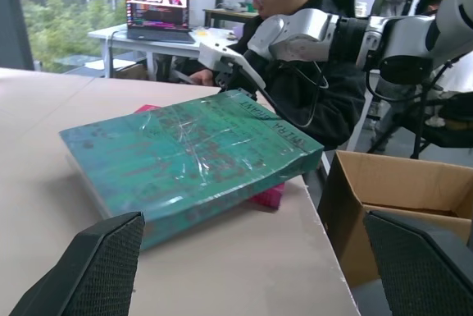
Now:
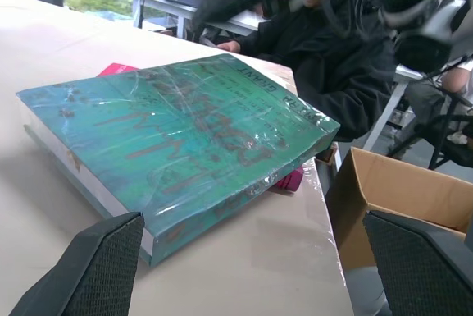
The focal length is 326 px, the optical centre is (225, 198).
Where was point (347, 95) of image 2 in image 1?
[324, 106]
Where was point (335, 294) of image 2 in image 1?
out of view
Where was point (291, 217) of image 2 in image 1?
[298, 261]
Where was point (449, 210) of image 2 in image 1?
[441, 195]
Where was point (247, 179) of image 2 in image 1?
moved
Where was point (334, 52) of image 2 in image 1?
[303, 67]
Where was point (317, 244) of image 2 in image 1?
[328, 284]
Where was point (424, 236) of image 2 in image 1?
on the gripper
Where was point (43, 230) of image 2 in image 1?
out of view
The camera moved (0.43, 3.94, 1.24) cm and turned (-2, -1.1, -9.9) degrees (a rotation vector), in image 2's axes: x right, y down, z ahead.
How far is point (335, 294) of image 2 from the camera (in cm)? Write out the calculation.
In image 1: out of view, so can't triangulate
Depth by eye: about 21.8 cm
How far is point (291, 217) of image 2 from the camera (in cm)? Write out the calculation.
In image 1: (298, 261)
Lens distortion: small
Without the rotation = (298, 261) rotated by (2, 1.1, 9.9) degrees = (293, 262)
Disparity in y = 262 - 217 = 45 px
Pixels from centre = 262 - 198 = 64 px
Depth = (focal length * move down - pixels from centre * move ahead) / disparity = (326 * 3.94 - 64 * 1.24) / 45 = (1284.44 - 79.36) / 45 = 1205.08 / 45 = 26.8 cm
